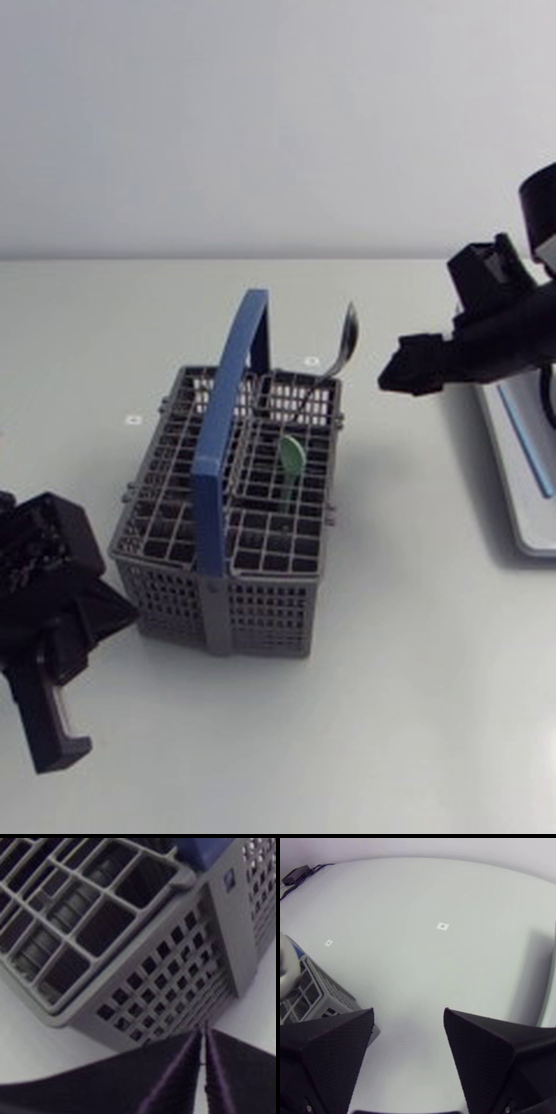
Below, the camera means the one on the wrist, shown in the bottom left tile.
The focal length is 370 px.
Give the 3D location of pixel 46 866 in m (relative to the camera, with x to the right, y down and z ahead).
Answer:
(-0.036, -0.040, 0.133)

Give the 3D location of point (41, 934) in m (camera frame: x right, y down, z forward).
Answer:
(-0.033, -0.013, 0.121)

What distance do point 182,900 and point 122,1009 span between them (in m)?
0.040

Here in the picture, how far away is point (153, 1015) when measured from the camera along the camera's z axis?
14.0 cm

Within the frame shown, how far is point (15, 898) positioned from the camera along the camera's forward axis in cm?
13.1

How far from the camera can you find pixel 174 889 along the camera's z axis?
107mm

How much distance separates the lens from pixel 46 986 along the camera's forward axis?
11.4 cm

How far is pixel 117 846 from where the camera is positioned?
0.424 feet

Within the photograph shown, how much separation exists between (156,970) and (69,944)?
1.26 inches

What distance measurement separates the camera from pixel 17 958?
4.77 inches

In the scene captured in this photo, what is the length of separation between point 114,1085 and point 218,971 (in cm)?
11.0

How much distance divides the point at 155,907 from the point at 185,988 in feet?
0.163

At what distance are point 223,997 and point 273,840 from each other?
8.5cm

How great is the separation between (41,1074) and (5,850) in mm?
145

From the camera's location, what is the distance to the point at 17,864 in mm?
140

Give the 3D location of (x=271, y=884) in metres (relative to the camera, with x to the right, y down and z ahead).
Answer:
(0.064, -0.044, 0.165)

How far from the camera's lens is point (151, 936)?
0.349 feet

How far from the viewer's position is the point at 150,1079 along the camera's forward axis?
0.066m
